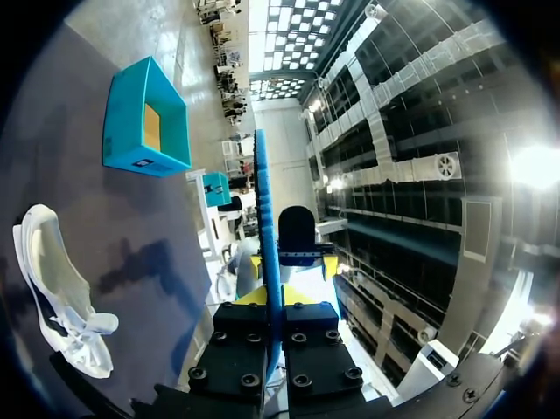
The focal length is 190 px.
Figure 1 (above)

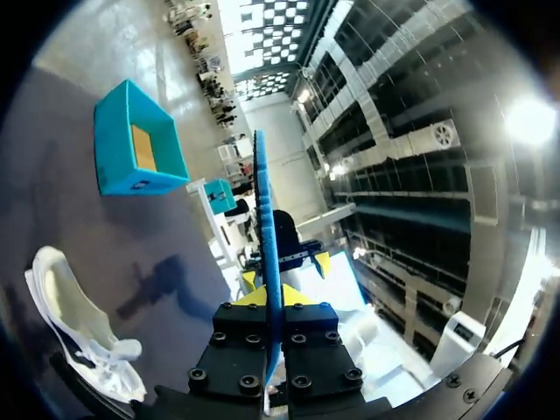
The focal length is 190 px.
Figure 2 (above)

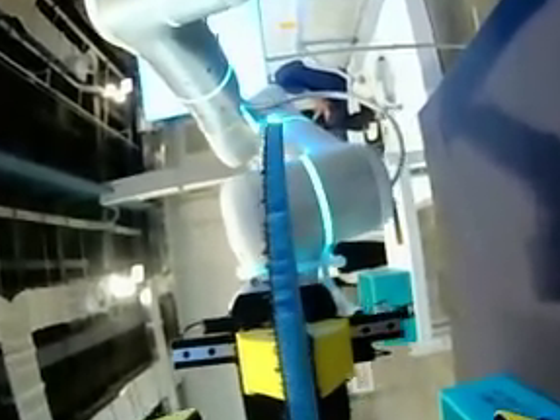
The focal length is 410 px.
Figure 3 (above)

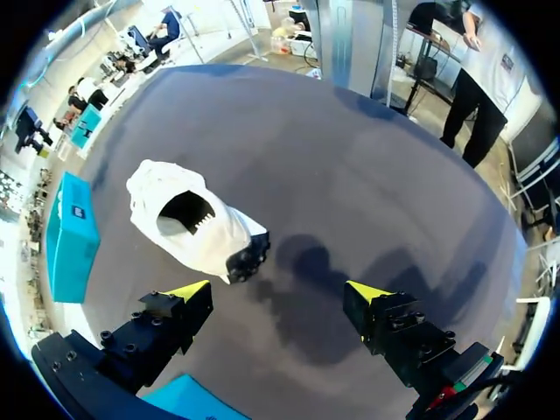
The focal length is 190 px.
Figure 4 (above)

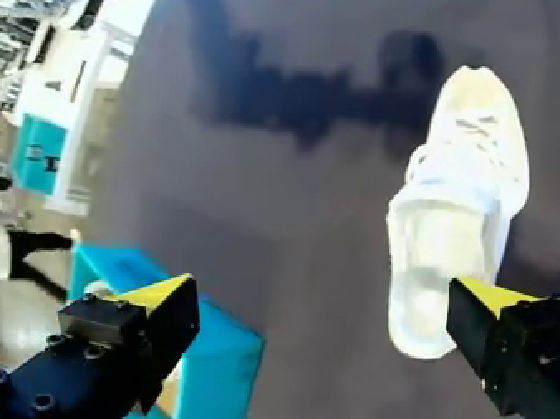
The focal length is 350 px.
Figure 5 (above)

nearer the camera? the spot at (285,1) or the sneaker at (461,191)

The sneaker at (461,191).

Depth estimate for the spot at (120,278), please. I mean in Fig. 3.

Approx. 828cm.

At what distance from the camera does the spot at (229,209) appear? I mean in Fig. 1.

Approx. 401cm.

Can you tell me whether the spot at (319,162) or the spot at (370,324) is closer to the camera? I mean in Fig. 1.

The spot at (370,324).

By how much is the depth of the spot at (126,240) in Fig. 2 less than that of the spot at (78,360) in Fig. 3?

615cm.

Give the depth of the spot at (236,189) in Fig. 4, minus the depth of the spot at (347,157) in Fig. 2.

-710cm.

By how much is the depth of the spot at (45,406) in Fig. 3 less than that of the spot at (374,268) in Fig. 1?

127cm.

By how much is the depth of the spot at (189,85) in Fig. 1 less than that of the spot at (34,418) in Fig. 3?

168cm.

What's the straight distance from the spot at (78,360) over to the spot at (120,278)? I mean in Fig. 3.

Approx. 215cm.

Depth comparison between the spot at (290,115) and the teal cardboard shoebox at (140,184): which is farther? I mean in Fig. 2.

The spot at (290,115).

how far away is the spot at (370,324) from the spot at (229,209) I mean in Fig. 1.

Approx. 748cm.

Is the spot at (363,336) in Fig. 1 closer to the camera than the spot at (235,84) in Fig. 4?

No.

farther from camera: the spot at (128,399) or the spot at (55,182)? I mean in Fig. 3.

The spot at (128,399).

